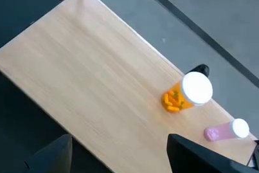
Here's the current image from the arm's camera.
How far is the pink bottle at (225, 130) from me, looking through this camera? Approximately 30.0 centimeters.
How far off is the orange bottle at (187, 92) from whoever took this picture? Its depth is about 27.1 centimeters.
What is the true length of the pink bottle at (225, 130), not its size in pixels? I'd put the pink bottle at (225, 130) at 6.3 centimeters.
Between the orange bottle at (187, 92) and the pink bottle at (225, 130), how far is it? My estimate is 8.8 centimeters.
